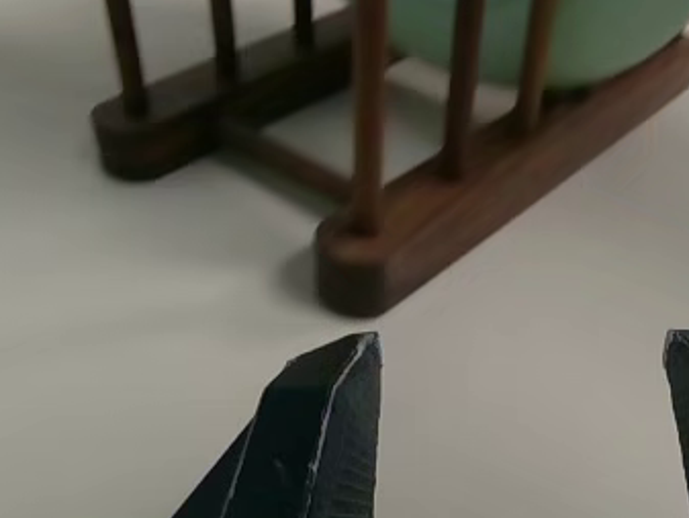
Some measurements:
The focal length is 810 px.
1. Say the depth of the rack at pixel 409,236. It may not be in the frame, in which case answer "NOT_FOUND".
~8.5 inches
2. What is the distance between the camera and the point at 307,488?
~2.7 inches
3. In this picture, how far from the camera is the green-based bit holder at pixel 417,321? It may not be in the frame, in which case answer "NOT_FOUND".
NOT_FOUND
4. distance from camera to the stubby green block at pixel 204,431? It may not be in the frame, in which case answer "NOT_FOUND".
NOT_FOUND
